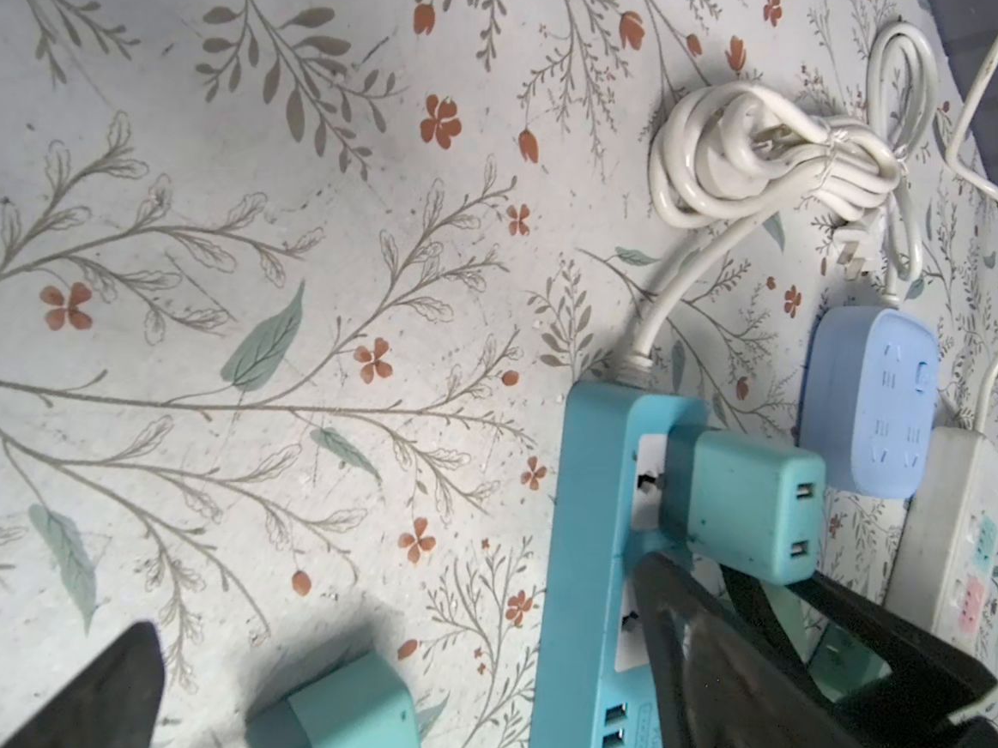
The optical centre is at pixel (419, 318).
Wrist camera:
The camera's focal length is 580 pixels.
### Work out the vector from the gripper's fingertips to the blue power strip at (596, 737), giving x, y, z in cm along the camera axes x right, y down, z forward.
(6.4, 9.1, 11.8)

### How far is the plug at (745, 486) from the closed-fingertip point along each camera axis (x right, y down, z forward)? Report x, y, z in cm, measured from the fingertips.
(10.8, 0.0, 9.9)

